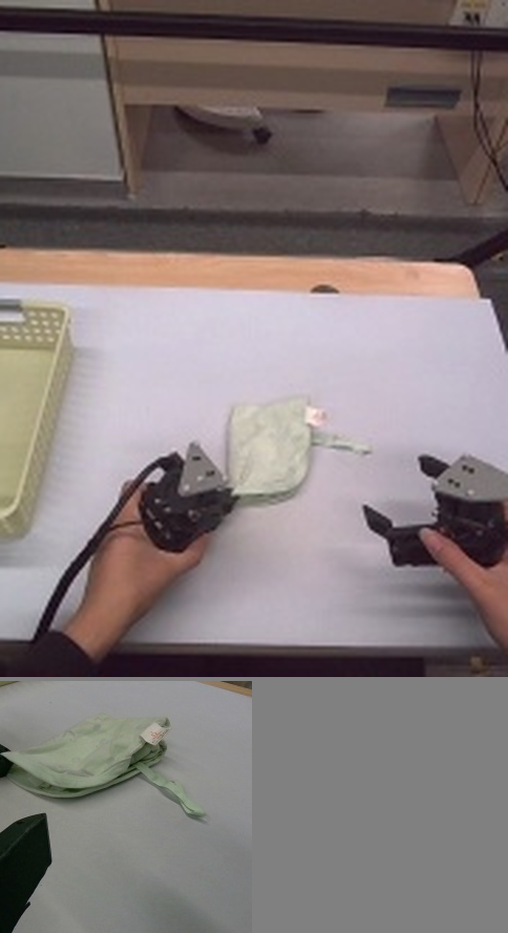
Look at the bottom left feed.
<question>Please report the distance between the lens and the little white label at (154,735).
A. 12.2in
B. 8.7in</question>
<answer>B</answer>
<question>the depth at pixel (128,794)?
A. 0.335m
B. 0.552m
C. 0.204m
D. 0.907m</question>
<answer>C</answer>
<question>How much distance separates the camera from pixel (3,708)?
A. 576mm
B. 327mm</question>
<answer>B</answer>
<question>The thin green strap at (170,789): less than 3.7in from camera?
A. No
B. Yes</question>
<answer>A</answer>
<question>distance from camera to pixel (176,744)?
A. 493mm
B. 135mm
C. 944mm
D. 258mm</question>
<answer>D</answer>
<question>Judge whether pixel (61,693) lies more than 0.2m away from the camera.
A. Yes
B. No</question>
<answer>A</answer>
